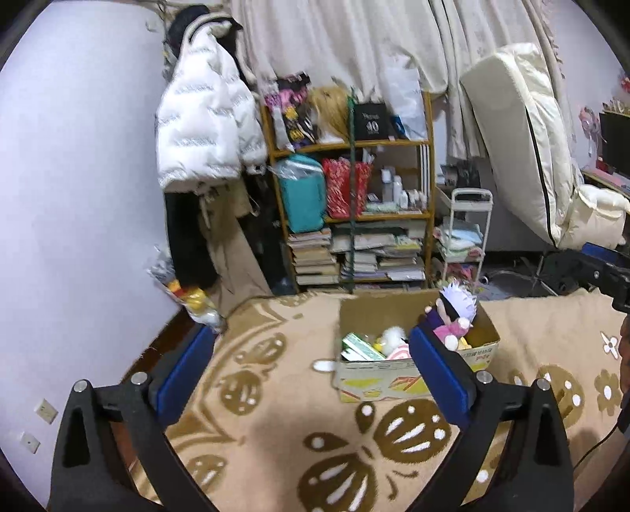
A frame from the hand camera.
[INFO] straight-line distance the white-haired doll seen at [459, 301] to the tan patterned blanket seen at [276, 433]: 359 mm
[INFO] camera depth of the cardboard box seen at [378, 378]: 292 mm
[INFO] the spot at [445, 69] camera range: 743 mm
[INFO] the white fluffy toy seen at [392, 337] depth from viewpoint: 386 mm
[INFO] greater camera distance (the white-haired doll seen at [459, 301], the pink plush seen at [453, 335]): the white-haired doll
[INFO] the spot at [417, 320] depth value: 409 mm
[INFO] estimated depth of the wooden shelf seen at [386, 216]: 1017 mm
